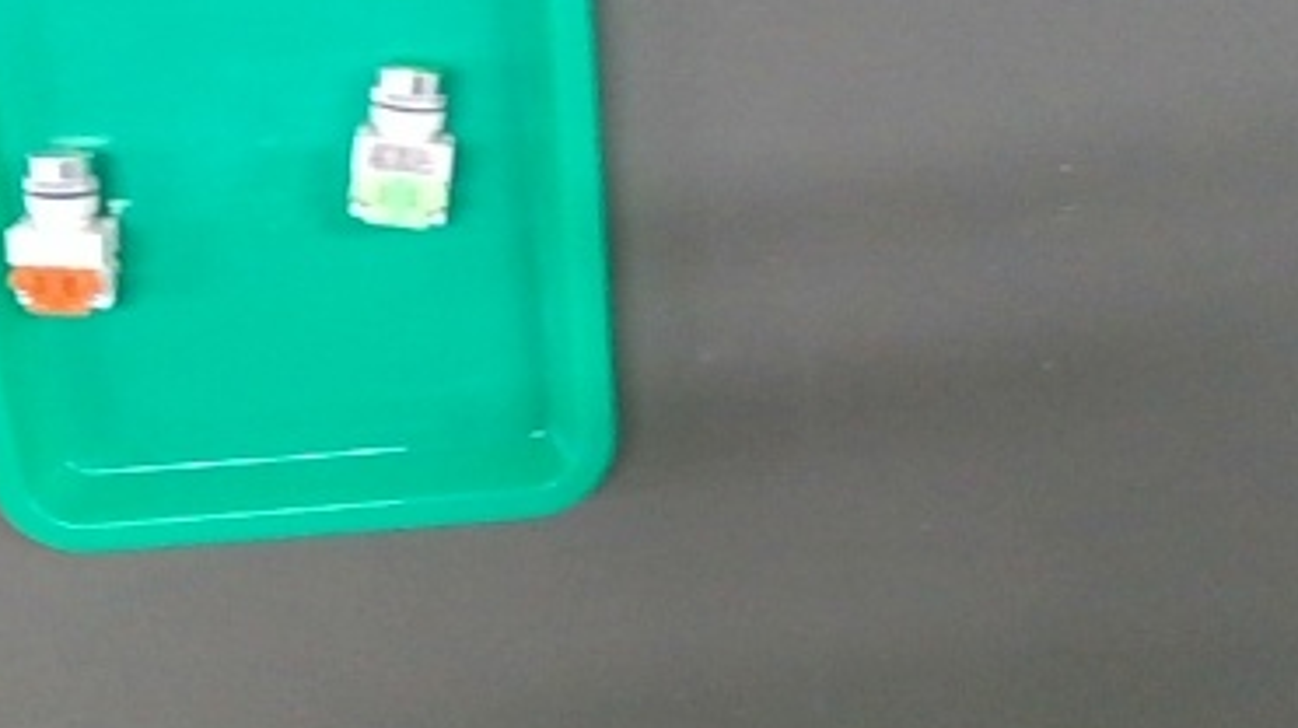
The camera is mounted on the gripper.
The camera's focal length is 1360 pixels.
Tapping the orange-capped silvery button at (64, 243) on its right side as the camera sees it: will that move the orange-capped silvery button at (64, 243) away from the pale green-capped silvery button at (400, 152)?
A) yes
B) no
A) yes
Tap the orange-capped silvery button at (64, 243) on its right side, camera view. Does the orange-capped silvery button at (64, 243) end up farther or closer, relative to the pale green-capped silvery button at (400, 152)?
A) closer
B) farther
B) farther
